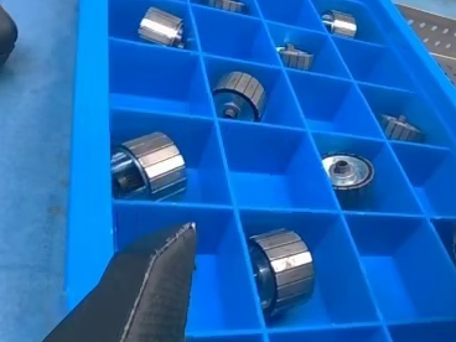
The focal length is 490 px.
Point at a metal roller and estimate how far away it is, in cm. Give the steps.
Position in the image: (281, 260)
Opposite edges: (275, 230), (292, 308)
Apparent size = √((292 - 275)² + (308 - 230)²) = 80 px
Physical size ≈ 3.3 cm
Distance = focal length · physical size / apparent size = 490 · 3.3 / 80 = 20.2 cm
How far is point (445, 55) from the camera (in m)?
0.49
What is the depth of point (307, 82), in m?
0.29
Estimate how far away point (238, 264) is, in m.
0.20
